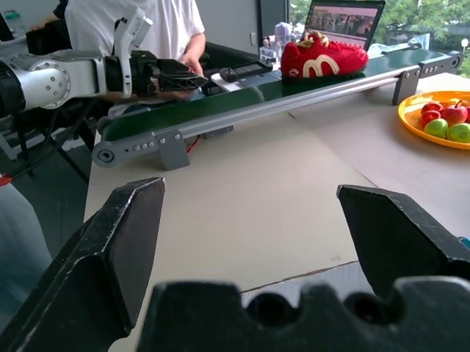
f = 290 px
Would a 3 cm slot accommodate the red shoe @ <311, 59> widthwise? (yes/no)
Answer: No.
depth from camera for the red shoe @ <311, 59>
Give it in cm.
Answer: Approx. 48.4 cm.
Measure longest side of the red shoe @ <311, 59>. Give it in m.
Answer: Approx. 0.139 m.
